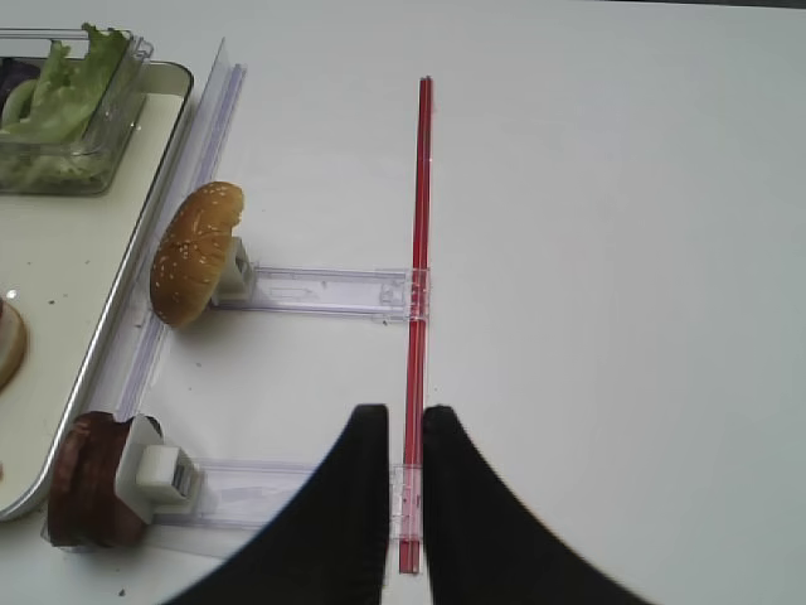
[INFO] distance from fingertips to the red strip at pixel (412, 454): 23 centimetres
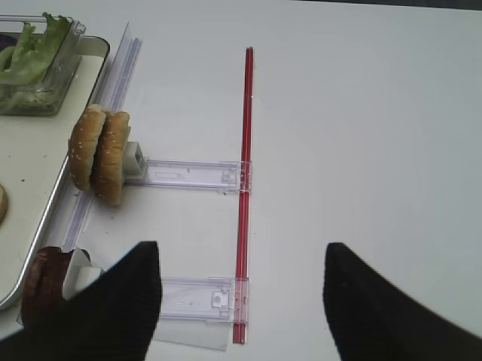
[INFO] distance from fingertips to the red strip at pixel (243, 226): 25 centimetres
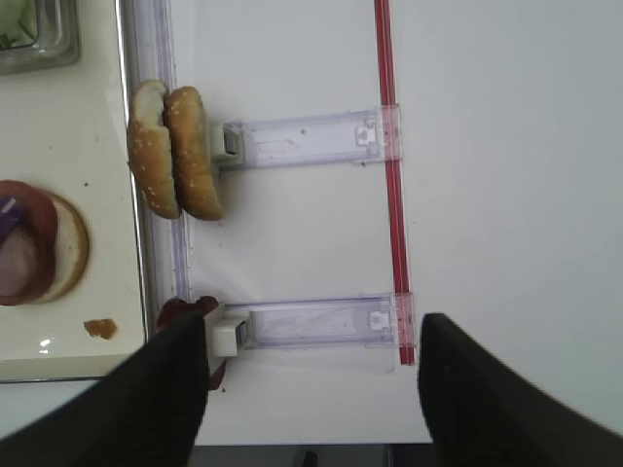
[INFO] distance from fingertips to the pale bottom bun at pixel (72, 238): 30 centimetres
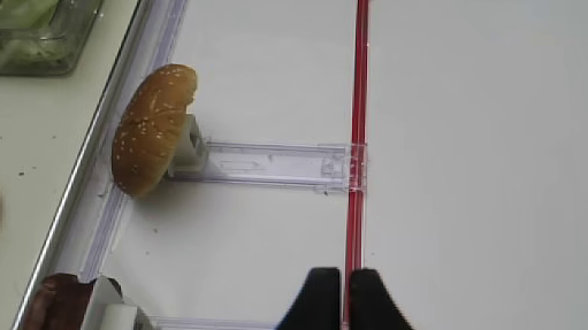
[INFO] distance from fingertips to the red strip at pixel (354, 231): 26 centimetres
